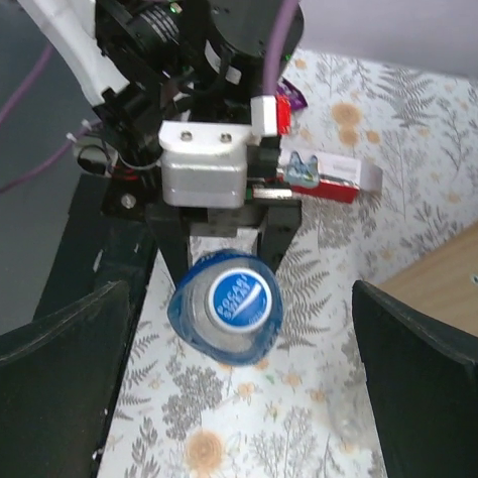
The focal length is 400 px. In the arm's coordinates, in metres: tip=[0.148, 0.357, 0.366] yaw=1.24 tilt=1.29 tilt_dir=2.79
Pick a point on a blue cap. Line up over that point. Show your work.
Blue cap: at (239, 296)
Where the gripper would land: (236, 309)
Error right in the picture: about 0.001 m
Error up in the picture: about 0.006 m
Picture right, in the arm's axes = (cos(yaw), sin(yaw)) = (cos(1.24), sin(1.24)) = (0.325, 0.946)
Picture up, in the arm's axes = (-sin(yaw), cos(yaw)) = (-0.946, 0.325)
Move = error right * picture right + error up * picture up = 0.001 * (0.325, 0.946) + 0.006 * (-0.946, 0.325) = (-0.005, 0.003) m
Goal = tip + move = (0.148, 0.357) + (-0.005, 0.003) = (0.143, 0.360) m
Distance to move = sqrt((-0.005)^2 + 0.003^2) = 0.006 m
Lined up before moving (within 0.02 m)? 0.006 < 0.02, so yes
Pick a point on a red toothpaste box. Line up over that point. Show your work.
Red toothpaste box: at (318, 174)
Where the gripper would land: (236, 309)
Error right in the picture: about 0.118 m
Error up in the picture: about 0.250 m
Picture right, in the arm's axes = (cos(yaw), sin(yaw)) = (cos(1.24), sin(1.24)) = (0.325, 0.946)
Picture up, in the arm's axes = (-sin(yaw), cos(yaw)) = (-0.946, 0.325)
Move = error right * picture right + error up * picture up = 0.118 * (0.325, 0.946) + 0.250 * (-0.946, 0.325) = (-0.198, 0.193) m
Goal = tip + move = (0.148, 0.357) + (-0.198, 0.193) = (-0.050, 0.550) m
Distance to move = sqrt((-0.198)^2 + 0.193^2) = 0.277 m
Lined up before moving (within 0.02 m)? 0.277 >= 0.02, so no
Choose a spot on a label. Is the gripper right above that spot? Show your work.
Label: at (233, 77)
Where the gripper would land: (236, 309)
Error right in the picture: about -0.003 m
Error up in the picture: about 0.145 m
Picture right, in the arm's axes = (cos(yaw), sin(yaw)) = (cos(1.24), sin(1.24)) = (0.325, 0.946)
Picture up, in the arm's axes = (-sin(yaw), cos(yaw)) = (-0.946, 0.325)
Move = error right * picture right + error up * picture up = -0.003 * (0.325, 0.946) + 0.145 * (-0.946, 0.325) = (-0.138, 0.044) m
Goal = tip + move = (0.148, 0.357) + (-0.138, 0.044) = (0.010, 0.401) m
Distance to move = sqrt((-0.138)^2 + 0.044^2) = 0.145 m
Lined up (within 0.02 m)? 0.145 >= 0.02, so no
